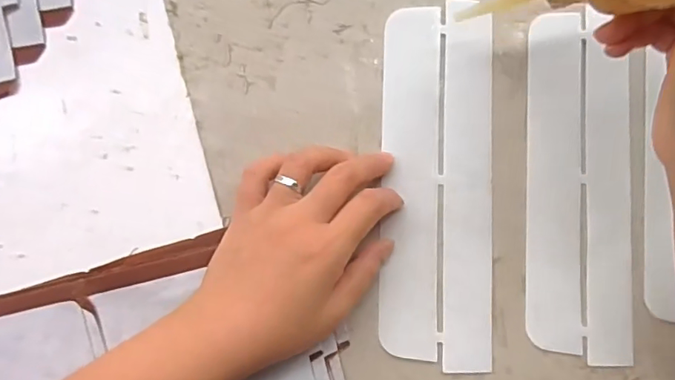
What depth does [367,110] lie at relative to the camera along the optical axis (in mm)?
317

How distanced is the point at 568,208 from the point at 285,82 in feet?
0.633

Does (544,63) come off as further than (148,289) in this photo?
Yes

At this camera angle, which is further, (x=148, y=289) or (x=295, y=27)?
(x=295, y=27)

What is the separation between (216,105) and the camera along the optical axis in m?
0.311

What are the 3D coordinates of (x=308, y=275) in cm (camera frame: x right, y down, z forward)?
(-1.4, 4.3, 25.3)

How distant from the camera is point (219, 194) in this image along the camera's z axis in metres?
0.304

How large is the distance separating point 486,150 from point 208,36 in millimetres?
182

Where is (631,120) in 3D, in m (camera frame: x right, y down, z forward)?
(0.194, -0.045, 0.325)

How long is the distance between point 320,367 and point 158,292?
0.100 meters

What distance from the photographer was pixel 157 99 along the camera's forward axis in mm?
312

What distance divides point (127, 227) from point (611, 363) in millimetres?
302

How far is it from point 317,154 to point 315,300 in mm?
79

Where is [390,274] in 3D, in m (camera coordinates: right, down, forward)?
(0.032, 0.051, 0.301)

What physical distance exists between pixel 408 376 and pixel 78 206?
21.5 centimetres

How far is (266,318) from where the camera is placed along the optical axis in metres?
0.248

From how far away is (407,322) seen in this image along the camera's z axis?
296mm

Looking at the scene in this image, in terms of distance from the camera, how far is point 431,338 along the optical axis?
29.4 centimetres

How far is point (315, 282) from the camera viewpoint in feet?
0.834

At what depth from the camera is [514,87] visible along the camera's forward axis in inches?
12.75
